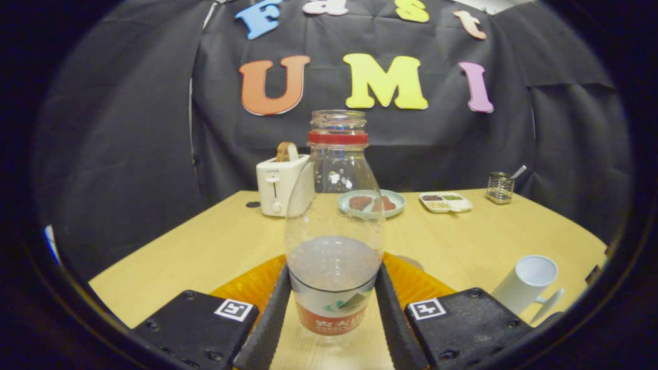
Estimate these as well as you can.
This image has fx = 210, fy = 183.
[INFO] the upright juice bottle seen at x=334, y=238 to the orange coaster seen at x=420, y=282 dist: 5.8 centimeters
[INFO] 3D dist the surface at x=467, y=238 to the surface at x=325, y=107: 69.5 centimeters
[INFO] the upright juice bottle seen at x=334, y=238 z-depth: 9.7 centimeters
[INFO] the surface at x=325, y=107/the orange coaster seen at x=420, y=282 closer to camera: the orange coaster seen at x=420, y=282
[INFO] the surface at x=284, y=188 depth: 50.7 centimeters
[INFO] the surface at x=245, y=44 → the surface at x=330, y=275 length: 111.6 centimeters
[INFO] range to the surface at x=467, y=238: 36.6 centimeters
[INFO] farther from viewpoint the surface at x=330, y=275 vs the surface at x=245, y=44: the surface at x=245, y=44
